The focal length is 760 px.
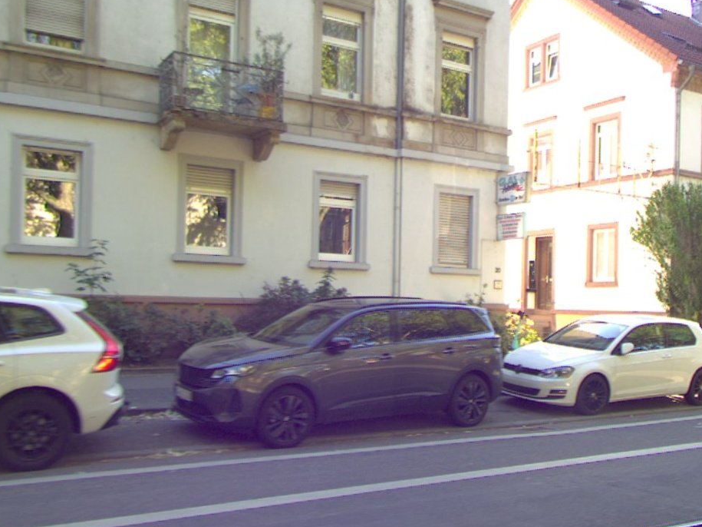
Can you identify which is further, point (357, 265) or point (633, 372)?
point (357, 265)

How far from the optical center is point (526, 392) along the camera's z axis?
11499mm

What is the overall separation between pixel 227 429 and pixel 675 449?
200 inches

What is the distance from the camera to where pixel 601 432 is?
8.99 metres

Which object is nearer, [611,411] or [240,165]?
[611,411]

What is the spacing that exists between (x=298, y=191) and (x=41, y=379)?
9.45 meters

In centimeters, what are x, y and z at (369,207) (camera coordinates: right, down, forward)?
(43, -119, 1705)

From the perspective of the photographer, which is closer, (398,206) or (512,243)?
(398,206)

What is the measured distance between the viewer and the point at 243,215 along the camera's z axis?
15.6m

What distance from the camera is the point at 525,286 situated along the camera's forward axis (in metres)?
27.6

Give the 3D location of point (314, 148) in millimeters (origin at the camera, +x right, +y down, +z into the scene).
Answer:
(-775, -2362, 16402)

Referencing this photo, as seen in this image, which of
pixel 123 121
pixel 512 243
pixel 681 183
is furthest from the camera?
pixel 512 243

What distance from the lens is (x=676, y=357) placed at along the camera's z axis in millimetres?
12435

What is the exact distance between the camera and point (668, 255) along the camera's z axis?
21663mm

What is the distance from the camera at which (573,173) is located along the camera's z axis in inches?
824

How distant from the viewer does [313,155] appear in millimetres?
16428

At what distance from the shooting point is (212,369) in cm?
856

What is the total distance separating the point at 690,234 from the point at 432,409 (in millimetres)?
14335

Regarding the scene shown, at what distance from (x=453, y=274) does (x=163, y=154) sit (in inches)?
282

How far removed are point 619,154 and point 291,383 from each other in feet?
58.9

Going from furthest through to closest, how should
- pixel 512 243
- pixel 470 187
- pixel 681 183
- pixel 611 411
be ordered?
pixel 512 243
pixel 681 183
pixel 470 187
pixel 611 411

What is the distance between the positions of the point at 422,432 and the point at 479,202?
1019 centimetres

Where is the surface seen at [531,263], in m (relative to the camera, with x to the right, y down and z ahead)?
(6.71, 0.02, 27.65)
